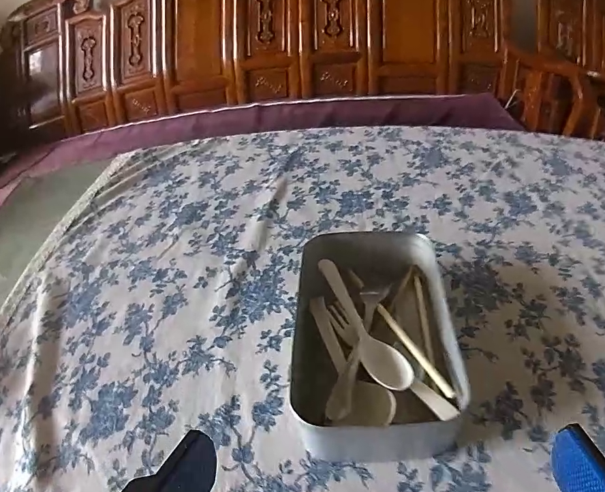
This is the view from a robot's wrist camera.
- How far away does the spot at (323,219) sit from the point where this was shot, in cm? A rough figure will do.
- Somewhere near 53cm.
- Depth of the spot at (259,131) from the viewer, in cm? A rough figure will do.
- Around 112cm.
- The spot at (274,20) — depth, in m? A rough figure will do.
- I'd say 1.28m.
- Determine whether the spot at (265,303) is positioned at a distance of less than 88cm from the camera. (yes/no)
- yes
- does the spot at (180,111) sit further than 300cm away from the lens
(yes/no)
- no
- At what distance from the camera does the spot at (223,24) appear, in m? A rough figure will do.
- Approximately 1.30m.
